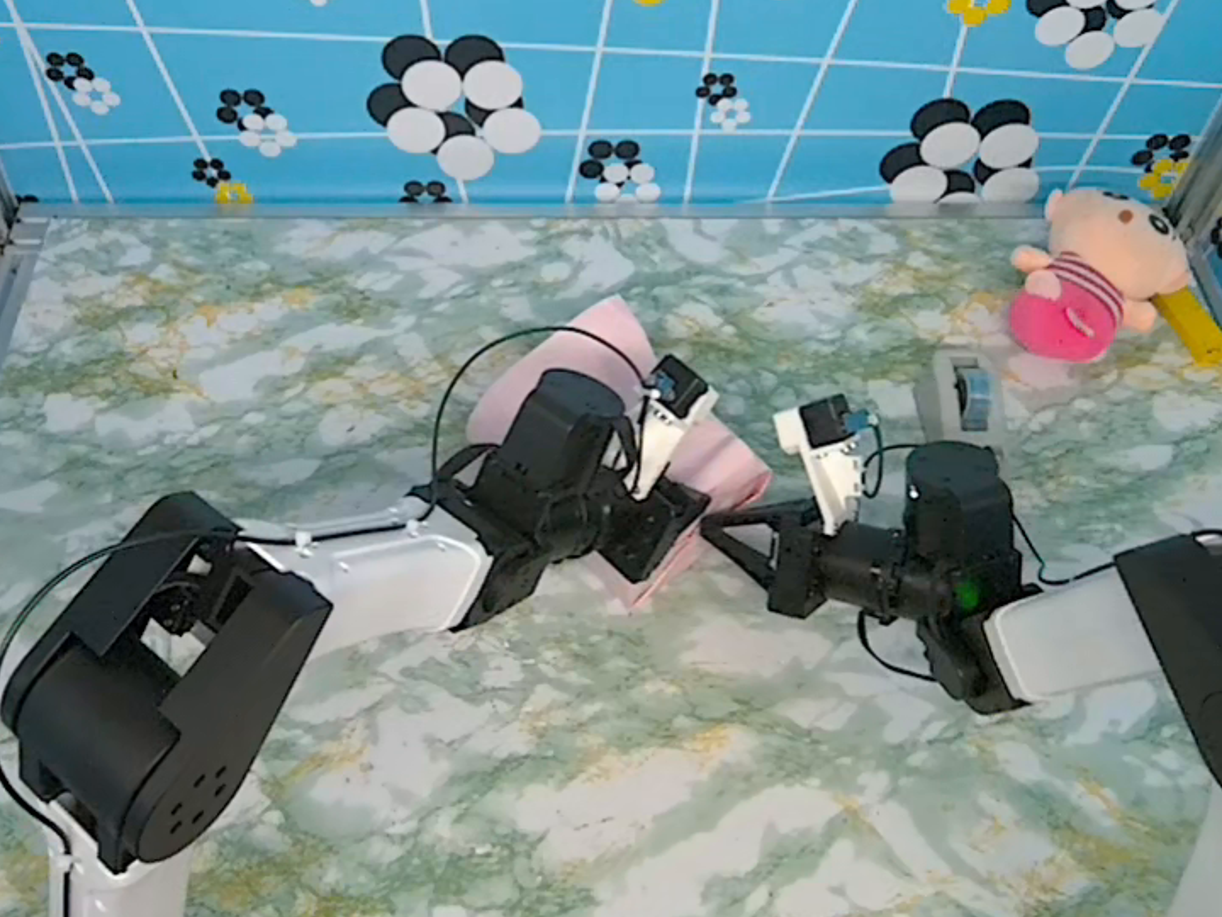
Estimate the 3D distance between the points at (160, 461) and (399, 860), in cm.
38.8
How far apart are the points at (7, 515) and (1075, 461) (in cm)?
88.7
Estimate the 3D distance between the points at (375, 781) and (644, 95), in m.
0.65
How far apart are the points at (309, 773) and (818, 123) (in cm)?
73.6
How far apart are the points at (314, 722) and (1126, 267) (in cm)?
78.2
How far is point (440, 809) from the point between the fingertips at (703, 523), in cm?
27.9
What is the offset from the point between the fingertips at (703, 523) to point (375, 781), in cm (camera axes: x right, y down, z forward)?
-24.0, 17.2, -6.0
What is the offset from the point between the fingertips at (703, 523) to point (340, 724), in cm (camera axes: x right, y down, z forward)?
-26.9, 14.0, -3.3
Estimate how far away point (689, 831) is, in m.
0.86
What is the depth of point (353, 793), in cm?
87.6
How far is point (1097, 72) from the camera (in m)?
1.13
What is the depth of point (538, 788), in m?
0.88
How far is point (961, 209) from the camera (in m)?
1.26
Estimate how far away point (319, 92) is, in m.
1.17
